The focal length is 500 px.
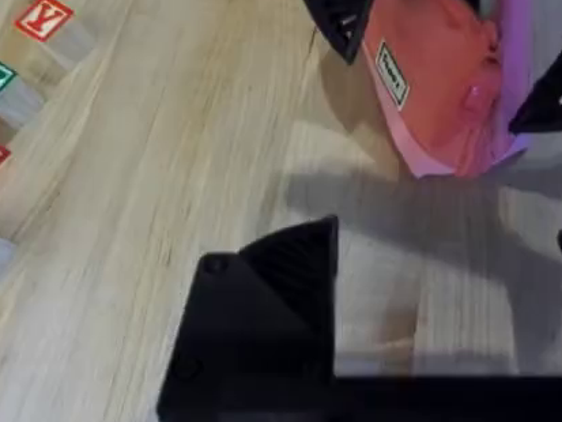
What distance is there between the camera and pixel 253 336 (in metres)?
0.12

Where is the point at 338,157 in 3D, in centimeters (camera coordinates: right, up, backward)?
(3.6, 3.3, -30.5)

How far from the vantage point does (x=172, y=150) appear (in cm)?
32.6

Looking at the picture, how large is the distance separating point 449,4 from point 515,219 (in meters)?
0.13

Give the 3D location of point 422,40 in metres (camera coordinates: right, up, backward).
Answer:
(0.071, 0.086, -0.243)

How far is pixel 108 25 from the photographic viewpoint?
0.37 m

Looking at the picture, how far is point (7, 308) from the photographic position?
0.998 ft

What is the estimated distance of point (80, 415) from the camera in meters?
0.28

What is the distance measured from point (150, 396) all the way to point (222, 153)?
0.15 m

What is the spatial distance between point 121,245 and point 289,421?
0.23m

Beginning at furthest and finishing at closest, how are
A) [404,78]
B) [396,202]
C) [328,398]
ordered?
[396,202], [404,78], [328,398]

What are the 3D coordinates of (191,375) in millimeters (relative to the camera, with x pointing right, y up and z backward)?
(-20, -36, -113)

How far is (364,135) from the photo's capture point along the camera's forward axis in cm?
30.7

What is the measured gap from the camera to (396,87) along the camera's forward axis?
276 mm

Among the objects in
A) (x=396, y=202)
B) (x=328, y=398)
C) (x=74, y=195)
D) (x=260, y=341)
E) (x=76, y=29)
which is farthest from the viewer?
(x=76, y=29)

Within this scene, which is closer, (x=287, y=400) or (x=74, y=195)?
(x=287, y=400)

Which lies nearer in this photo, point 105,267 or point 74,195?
point 105,267

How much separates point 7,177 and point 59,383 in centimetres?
13.7

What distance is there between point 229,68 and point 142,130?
0.07 metres

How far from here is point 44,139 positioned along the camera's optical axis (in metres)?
0.34

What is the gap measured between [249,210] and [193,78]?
4.20 inches

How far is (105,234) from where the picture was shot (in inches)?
12.25

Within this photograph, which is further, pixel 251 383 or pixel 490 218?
pixel 490 218
